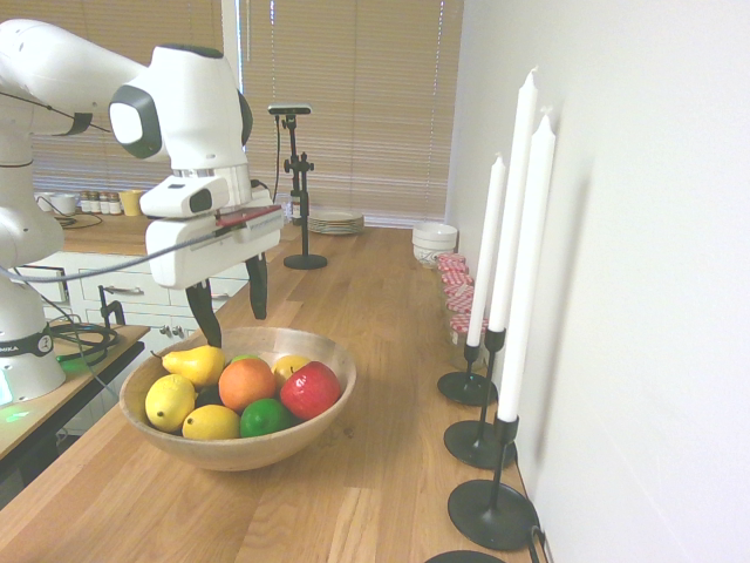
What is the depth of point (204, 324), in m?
0.564
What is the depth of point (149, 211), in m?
0.490
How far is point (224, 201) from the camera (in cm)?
51.6
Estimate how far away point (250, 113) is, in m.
0.625
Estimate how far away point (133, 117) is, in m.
0.510
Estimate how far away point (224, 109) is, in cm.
49.6
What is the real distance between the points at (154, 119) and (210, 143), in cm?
7.1
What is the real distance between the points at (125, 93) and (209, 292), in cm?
24.0
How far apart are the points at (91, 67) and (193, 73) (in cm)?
27.7
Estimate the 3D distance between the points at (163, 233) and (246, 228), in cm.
12.2
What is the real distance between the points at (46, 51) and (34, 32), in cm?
4.3
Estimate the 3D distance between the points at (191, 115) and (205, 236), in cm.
13.2
